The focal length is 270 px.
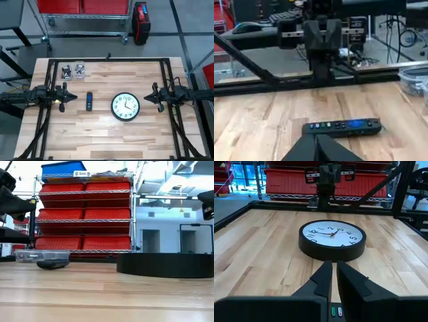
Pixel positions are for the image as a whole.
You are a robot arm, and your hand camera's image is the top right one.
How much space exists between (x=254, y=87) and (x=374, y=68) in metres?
0.360

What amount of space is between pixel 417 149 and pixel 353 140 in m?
0.102

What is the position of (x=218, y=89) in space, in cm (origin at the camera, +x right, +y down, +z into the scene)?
(-30.0, 2.7, 77.1)

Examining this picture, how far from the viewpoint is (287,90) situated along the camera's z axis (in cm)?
76.7

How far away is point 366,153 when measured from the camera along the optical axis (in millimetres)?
433

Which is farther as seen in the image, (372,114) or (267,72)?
(267,72)

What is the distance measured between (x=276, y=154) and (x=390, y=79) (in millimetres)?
442

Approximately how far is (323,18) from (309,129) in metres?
0.233

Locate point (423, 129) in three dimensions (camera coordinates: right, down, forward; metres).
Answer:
(0.179, 0.087, 0.499)

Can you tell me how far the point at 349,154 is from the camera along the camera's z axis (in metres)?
0.083

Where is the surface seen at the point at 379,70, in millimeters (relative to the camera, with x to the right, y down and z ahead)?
(170, -28, 833)

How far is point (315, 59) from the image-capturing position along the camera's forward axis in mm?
753

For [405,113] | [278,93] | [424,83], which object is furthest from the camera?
[278,93]

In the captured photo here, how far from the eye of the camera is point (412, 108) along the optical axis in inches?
23.22

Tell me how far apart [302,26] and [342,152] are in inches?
20.67

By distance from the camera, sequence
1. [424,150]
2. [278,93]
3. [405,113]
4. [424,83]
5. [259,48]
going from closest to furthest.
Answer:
[424,150] < [405,113] < [424,83] < [278,93] < [259,48]

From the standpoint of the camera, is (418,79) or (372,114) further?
(418,79)

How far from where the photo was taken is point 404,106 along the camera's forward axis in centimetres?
59.8

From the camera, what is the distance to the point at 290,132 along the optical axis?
520 mm

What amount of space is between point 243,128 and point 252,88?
0.234 meters

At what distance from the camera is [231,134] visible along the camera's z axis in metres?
0.529

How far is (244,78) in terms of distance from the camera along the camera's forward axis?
2.773 feet

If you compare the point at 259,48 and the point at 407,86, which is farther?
the point at 259,48
